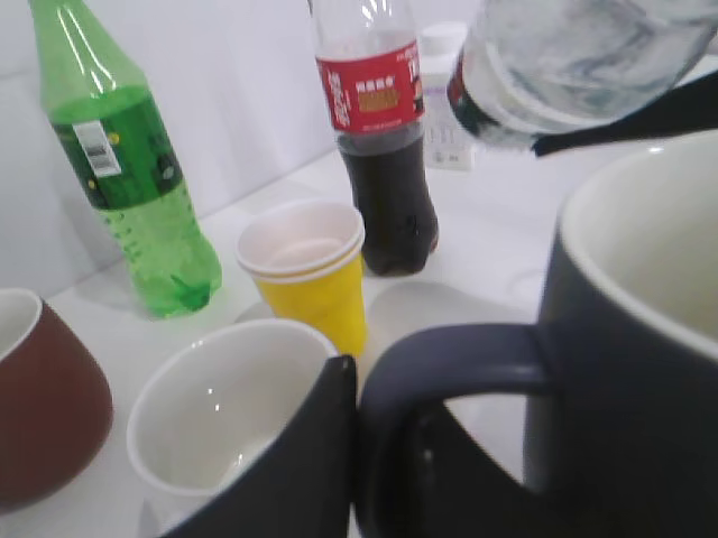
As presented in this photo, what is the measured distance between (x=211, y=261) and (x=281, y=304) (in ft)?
0.444

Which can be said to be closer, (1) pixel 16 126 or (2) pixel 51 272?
(1) pixel 16 126

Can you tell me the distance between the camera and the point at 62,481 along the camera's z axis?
283mm

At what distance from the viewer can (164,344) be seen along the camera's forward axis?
37.4 centimetres

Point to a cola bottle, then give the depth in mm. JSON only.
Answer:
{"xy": [376, 146], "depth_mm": 335}

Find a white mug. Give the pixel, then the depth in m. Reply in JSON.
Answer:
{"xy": [219, 420], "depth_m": 0.240}

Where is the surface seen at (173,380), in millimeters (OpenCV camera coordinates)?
(-75, 52, 223)

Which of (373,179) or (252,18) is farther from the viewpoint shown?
(252,18)

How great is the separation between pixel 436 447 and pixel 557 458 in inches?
0.80

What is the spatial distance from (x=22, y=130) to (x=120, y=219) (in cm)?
12.8

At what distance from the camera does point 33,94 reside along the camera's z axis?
1.323ft

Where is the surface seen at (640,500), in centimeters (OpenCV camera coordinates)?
(3.8, 3.4, 7.5)

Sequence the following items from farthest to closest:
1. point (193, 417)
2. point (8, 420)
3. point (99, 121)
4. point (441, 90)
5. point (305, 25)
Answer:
point (305, 25)
point (441, 90)
point (99, 121)
point (8, 420)
point (193, 417)

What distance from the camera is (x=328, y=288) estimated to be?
28.5 centimetres

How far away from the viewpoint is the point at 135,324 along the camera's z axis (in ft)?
1.308

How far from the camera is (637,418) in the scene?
0.229 feet

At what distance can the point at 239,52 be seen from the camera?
1.627ft

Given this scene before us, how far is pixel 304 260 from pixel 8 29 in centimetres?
26.8

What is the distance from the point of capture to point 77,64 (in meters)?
0.311
